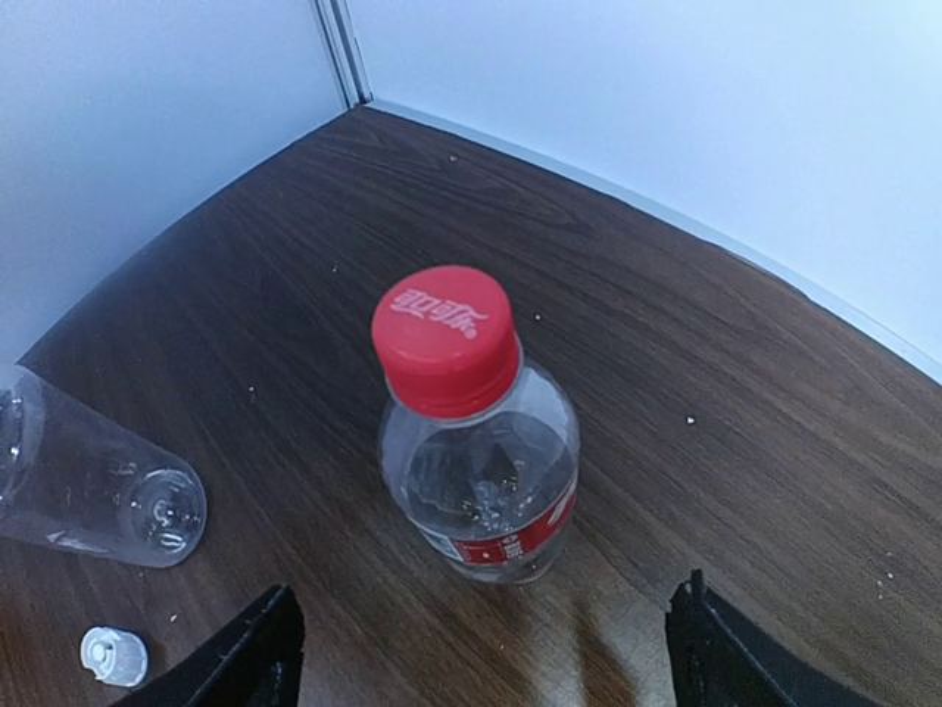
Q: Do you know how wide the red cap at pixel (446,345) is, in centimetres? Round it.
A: 3 centimeters
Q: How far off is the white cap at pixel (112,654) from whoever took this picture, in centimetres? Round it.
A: 18 centimeters
